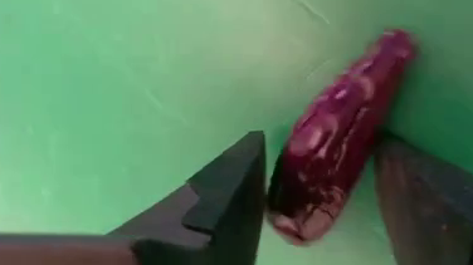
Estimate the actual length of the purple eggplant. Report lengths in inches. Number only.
2.2

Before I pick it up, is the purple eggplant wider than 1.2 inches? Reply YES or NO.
NO.

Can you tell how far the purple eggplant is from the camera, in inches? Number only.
3.5

